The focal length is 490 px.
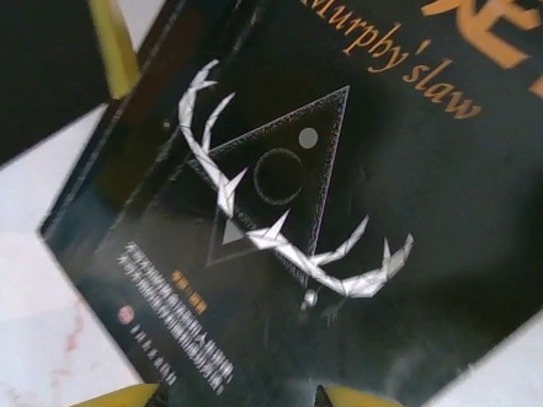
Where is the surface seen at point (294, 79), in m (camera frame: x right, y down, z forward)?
(0.007, -0.036, 0.144)

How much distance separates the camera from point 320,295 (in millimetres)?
141

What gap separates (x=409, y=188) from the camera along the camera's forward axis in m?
0.129

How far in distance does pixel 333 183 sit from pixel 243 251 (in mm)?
36

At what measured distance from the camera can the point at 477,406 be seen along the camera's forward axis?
13.3 cm

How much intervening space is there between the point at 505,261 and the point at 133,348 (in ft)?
0.423

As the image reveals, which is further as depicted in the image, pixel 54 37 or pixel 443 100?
pixel 443 100

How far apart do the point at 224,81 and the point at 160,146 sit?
3.3cm

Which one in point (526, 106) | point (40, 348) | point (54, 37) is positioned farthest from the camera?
point (40, 348)

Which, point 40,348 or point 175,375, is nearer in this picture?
point 175,375

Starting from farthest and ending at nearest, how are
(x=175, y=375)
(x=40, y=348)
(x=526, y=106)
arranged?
(x=40, y=348) > (x=175, y=375) > (x=526, y=106)

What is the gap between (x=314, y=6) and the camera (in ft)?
0.464

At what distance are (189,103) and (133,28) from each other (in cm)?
5.3

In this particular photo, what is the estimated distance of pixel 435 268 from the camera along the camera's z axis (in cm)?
12.6

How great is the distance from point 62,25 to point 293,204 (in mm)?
80

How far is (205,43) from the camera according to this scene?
16.0 centimetres

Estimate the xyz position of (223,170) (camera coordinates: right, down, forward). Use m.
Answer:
(-0.016, -0.011, 0.156)

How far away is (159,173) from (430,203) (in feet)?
0.298

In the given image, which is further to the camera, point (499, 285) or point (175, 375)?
point (175, 375)

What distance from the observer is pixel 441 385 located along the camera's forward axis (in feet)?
0.415

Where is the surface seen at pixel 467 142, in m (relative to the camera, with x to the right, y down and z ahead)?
(0.048, -0.015, 0.123)

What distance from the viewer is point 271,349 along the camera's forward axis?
0.149 m

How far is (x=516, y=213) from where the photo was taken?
118mm
